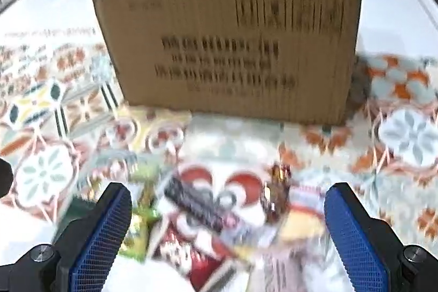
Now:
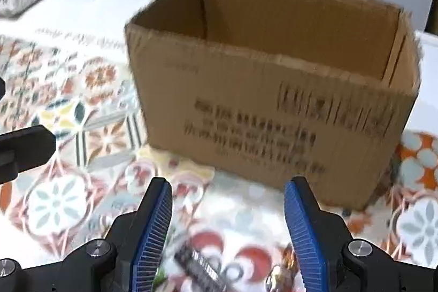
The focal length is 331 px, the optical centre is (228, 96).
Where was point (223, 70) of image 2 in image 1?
out of view
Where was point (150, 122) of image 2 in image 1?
[123, 78]
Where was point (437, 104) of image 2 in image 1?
[396, 30]
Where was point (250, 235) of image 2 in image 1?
[236, 162]
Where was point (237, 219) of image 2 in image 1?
[221, 151]
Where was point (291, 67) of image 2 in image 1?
out of view
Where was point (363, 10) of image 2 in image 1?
out of view
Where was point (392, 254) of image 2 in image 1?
[380, 159]
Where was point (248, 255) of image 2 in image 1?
[238, 181]
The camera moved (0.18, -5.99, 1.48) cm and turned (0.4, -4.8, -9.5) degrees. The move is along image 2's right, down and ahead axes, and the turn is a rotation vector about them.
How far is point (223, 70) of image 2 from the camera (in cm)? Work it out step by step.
In image 1: out of view, so can't triangulate
Depth ≈ 23.9 cm
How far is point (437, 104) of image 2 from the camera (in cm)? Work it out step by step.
In image 1: (396, 30)
Lens distortion: too large to triangulate
Depth ≈ 40.4 cm
